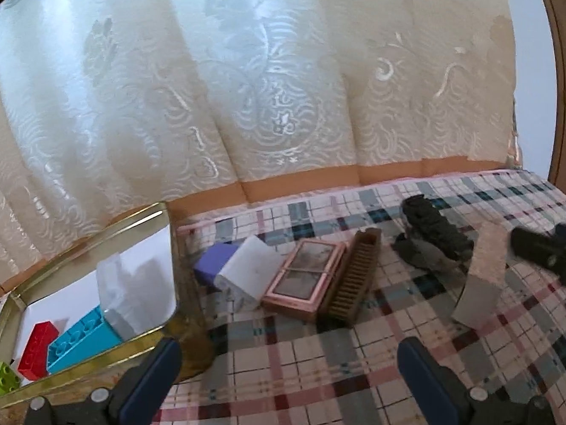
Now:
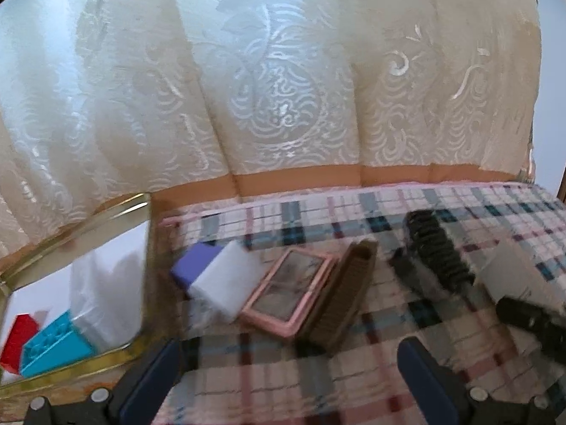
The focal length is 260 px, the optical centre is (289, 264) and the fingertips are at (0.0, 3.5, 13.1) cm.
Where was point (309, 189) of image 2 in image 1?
[312, 191]
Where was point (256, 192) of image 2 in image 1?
[263, 198]
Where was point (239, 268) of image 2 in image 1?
[258, 259]
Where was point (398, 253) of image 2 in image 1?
[400, 237]
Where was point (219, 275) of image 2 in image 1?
[241, 265]
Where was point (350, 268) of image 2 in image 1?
[358, 253]
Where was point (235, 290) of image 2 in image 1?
[256, 278]
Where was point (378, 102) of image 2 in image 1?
[369, 106]
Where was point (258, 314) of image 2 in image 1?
[281, 296]
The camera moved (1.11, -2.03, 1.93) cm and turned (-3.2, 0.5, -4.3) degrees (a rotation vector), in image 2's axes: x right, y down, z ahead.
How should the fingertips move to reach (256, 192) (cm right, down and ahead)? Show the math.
Same point in image 1: (263, 198)
Lens distortion: small
Without the rotation = (263, 198) rotated by (3.2, -0.5, 4.3) degrees = (266, 180)
Disparity in y = 180 - 192 = -12 px
Pixels from centre = 180 - 264 = -84 px
Depth = (focal length * move down - pixels from centre * move ahead) / disparity = (260 * (-2.03) - (-84) * 1.93) / (-12) = (-527.8 - (-162.12)) / (-12) = -365.68 / (-12) = 30.5 cm
Right of the camera ≈ -4.0 cm
Down from the camera ≈ -8.7 cm
Offset = (right, down, depth) - fingertips = (-4.0, -8.7, 30.5) - (0.0, 3.5, 13.1) = (-4.0, -12.2, 17.4) cm
Would the fingertips close on that exact spot? no
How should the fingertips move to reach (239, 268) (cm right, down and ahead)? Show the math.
Same point in image 1: (258, 259)
Lens distortion: small
Without the rotation = (258, 259) rotated by (3.2, -0.5, 4.3) degrees = (257, 242)
Disparity in y = 242 - 268 = -26 px
Pixels from centre = 242 - 264 = -22 px
Depth = (focal length * move down - pixels from centre * move ahead) / disparity = (260 * (-2.03) - (-22) * 1.93) / (-26) = (-527.8 - (-42.46)) / (-26) = -485.34 / (-26) = 18.7 cm
Right of the camera = (x - centre x) * depth / focal length = (239 - 289) * 18.7 / 260 = -3.6 cm
Down from the camera = (y - centre y) * depth / focal length = (268 - 264) * 18.7 / 260 = 0.3 cm
Offset = (right, down, depth) - fingertips = (-3.6, 0.3, 18.7) - (0.0, 3.5, 13.1) = (-3.6, -3.2, 5.6) cm
Would the fingertips close on that exact spot? no
